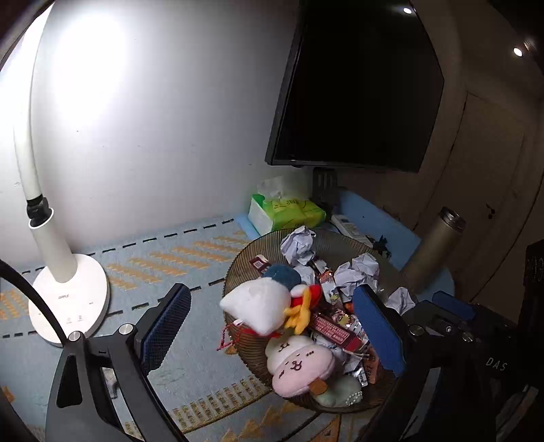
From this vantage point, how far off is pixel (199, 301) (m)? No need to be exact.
roughly 0.26 m
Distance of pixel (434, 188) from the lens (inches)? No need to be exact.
roughly 71 in
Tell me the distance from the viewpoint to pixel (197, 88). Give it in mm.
roughly 244 mm
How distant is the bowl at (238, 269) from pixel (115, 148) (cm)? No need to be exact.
roughly 24 cm
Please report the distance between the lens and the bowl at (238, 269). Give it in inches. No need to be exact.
roughly 10 in
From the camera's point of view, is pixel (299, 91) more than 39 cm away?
no
